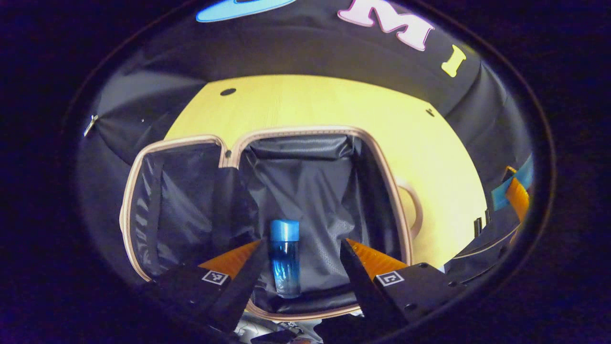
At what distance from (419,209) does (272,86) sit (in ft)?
1.696

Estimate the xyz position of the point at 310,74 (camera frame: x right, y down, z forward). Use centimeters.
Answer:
(0.4, -40.0, 43.3)

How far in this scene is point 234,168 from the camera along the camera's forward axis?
20.7 centimetres

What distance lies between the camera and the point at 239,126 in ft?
0.960

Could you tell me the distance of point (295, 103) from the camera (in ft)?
1.139

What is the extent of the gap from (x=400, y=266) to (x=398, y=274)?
19 mm

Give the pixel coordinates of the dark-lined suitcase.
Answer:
(305, 191)

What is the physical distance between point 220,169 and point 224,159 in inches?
0.74

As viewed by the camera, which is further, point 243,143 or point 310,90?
point 310,90

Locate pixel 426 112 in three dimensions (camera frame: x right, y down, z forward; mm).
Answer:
(510, -308, 466)

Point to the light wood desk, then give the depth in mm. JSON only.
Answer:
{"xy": [334, 105], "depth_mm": 364}

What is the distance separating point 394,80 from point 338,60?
10.07 inches

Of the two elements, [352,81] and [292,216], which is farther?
[352,81]

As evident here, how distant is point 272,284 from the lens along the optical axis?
15.4 centimetres

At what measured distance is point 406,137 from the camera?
346 millimetres

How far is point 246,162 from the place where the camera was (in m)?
0.230

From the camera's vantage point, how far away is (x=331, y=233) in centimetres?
21.1

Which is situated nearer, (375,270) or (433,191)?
(375,270)

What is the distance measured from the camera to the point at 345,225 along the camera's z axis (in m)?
0.219
